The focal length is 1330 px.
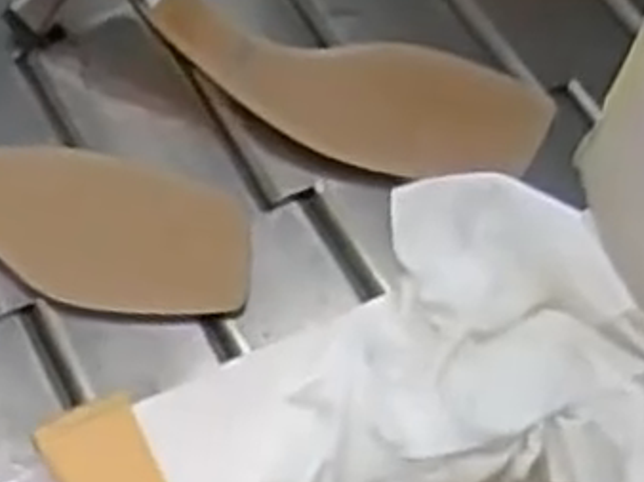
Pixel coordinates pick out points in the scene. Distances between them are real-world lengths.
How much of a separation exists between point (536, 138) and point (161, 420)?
0.225 metres

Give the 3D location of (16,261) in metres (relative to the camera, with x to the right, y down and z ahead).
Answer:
(-0.123, 0.008, 0.528)

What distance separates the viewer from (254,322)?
1.747 feet

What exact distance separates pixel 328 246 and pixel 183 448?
5.67 inches

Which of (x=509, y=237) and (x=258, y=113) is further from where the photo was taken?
(x=258, y=113)

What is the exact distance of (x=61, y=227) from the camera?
0.540 meters

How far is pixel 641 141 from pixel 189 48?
0.705 feet

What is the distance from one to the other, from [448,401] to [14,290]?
198mm

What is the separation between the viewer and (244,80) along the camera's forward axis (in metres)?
0.588

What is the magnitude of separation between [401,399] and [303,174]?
0.571 ft

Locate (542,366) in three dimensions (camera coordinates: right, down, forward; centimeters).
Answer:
(6.6, 3.8, 41.4)

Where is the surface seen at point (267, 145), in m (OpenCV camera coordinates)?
(-0.024, -0.041, 0.579)

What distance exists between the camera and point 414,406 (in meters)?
0.415

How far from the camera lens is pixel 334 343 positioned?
463 millimetres

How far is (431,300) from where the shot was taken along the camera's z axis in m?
0.458

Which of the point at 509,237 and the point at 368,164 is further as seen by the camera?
the point at 368,164

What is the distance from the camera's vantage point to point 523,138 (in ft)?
1.892

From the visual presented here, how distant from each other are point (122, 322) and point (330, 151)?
11.9cm

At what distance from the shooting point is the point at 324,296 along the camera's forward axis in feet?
1.771

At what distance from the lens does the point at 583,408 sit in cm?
40.2
